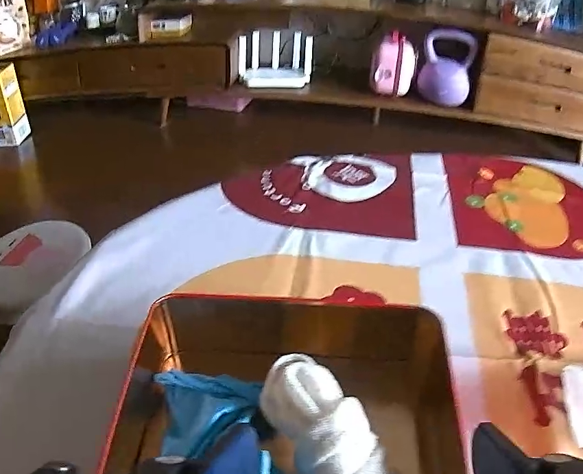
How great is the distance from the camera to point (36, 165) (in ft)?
5.569

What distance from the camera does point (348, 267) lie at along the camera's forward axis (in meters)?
0.445

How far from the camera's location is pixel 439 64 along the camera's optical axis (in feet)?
5.319

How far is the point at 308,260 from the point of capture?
1.488 ft

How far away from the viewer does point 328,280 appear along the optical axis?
432 mm

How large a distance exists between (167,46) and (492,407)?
5.483 feet

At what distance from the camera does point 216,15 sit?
1715 mm

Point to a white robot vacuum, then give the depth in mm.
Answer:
(27, 265), 944 mm

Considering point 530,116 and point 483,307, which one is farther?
point 530,116

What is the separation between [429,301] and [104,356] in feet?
0.862

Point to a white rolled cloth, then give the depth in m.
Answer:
(328, 437), 0.241 m

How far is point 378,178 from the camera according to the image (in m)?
0.577

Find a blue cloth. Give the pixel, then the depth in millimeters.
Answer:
(205, 409), 281 millimeters

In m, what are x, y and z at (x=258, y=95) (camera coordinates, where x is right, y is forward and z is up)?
(-0.126, 1.782, 0.503)

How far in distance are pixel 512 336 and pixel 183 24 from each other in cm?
165.9

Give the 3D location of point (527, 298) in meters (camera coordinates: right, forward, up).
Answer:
(0.206, 0.415, -0.050)

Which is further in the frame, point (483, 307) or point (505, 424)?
point (483, 307)

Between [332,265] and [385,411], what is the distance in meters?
0.160

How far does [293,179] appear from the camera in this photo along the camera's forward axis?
0.566 metres

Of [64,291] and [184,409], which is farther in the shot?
[64,291]

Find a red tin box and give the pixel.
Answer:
[455, 396]
